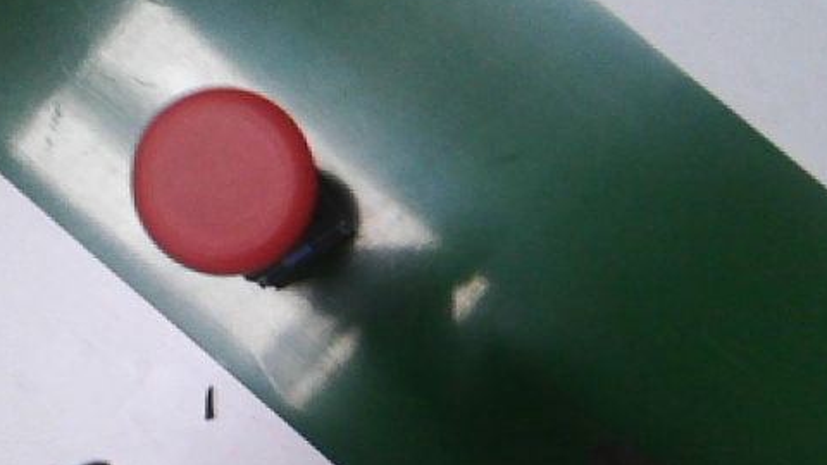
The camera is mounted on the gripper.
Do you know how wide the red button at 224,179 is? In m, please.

0.03 m.

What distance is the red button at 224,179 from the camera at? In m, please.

0.14 m.

